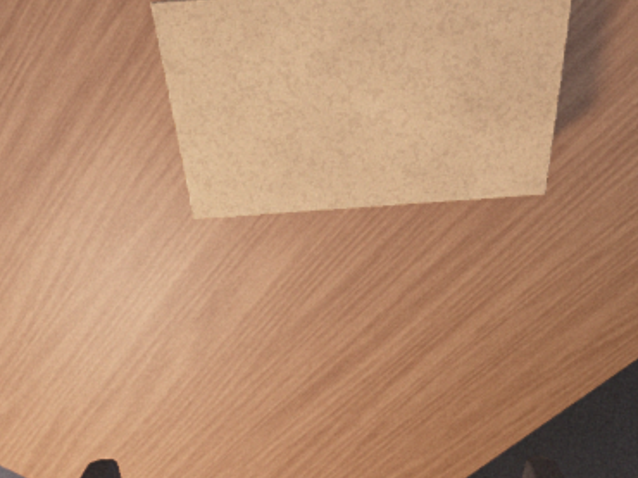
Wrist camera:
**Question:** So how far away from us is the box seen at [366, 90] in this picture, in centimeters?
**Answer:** Estimated at 36.6 centimeters.

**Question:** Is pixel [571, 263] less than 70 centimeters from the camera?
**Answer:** Yes.

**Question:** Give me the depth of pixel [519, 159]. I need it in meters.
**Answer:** Approximately 0.387 meters.

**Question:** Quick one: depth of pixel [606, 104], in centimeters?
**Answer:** About 43.7 centimeters from the camera.

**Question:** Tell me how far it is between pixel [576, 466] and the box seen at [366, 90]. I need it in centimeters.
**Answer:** Somewhere around 54.9 centimeters.

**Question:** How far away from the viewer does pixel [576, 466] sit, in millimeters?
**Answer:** 651 millimeters.

